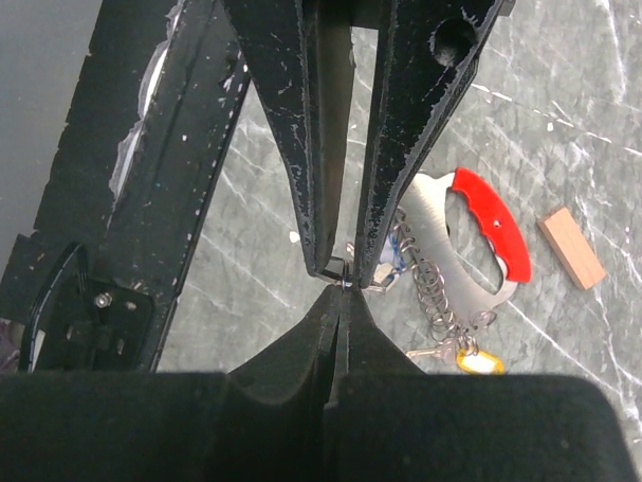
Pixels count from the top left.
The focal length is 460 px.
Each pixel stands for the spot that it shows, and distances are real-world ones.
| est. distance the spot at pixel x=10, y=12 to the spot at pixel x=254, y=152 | 0.203 m |
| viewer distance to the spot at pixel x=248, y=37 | 0.093 m |
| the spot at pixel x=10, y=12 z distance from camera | 0.358 m |
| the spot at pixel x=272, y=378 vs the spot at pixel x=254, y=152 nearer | the spot at pixel x=272, y=378 |
